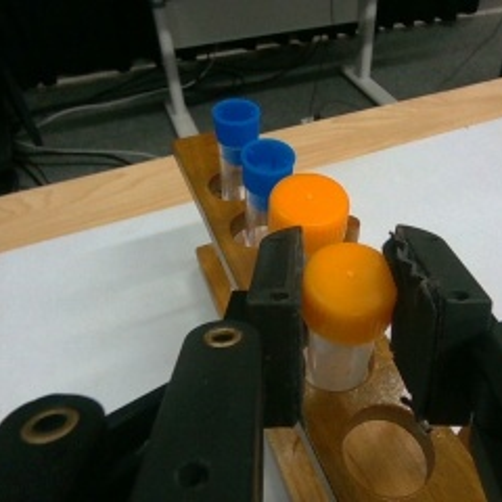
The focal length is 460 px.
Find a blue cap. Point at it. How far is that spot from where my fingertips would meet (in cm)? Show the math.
Where the fingertips would meet: at (344, 281), depth ≈ 11.4 cm
Blue cap: at (235, 111), depth ≈ 16.2 cm
Ahead = object depth - fingertip depth = 16.2 - 11.4 = 4.8 cm
Right of the fingertips ≈ -3.5 cm
Down from the fingertips ≈ -5.7 cm
Total distance = sqrt(ahead^2 + right^2 + down^2) = sqrt(4.8^2 + (-3.5)^2 + (-5.7)^2) = 8.2 cm
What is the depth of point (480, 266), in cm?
27.6
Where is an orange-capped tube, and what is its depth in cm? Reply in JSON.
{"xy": [350, 293], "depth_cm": 8.5}
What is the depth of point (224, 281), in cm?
24.2
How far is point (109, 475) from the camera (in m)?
0.060
